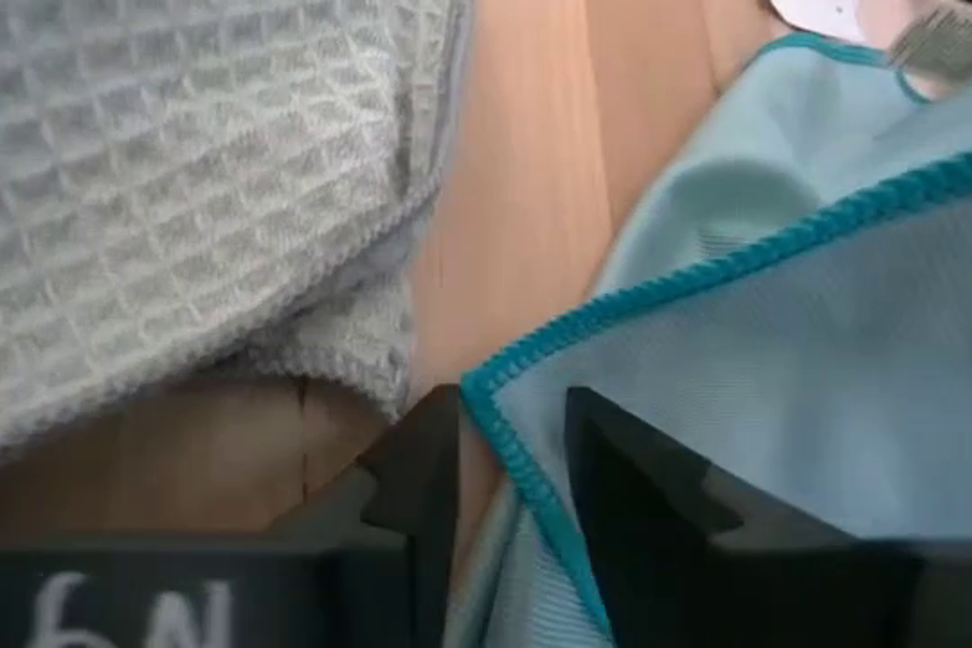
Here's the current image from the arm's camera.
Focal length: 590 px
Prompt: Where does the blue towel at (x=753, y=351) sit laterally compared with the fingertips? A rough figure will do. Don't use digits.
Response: right: six centimetres

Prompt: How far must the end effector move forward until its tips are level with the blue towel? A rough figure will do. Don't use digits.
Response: three centimetres

